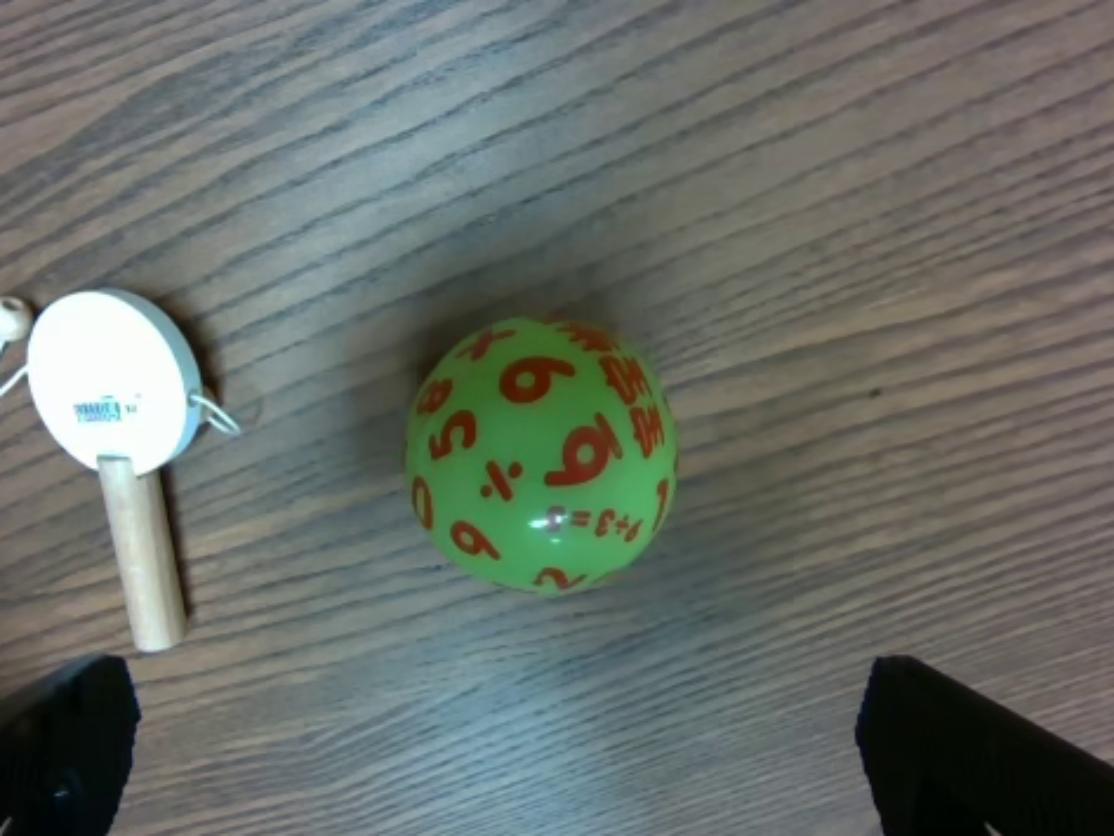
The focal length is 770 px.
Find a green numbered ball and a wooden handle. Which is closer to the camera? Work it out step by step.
Green numbered ball: pixel (542, 427), depth ≈ 15.4 cm
Wooden handle: pixel (133, 493), depth ≈ 20.8 cm
Compare the depths: 15.4 < 20.8
Closer to the camera: green numbered ball
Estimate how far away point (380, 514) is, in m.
0.225
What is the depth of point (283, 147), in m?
0.201
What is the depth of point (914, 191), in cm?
20.5
